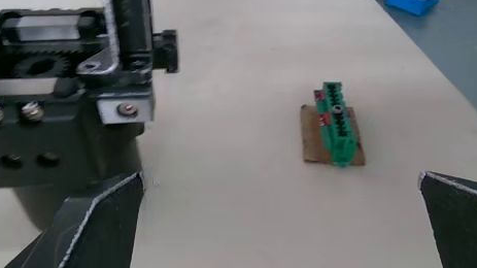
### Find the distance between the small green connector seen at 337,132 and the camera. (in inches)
7.1 in

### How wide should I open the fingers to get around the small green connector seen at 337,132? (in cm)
1.4 cm

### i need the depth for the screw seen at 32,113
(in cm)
10.7 cm

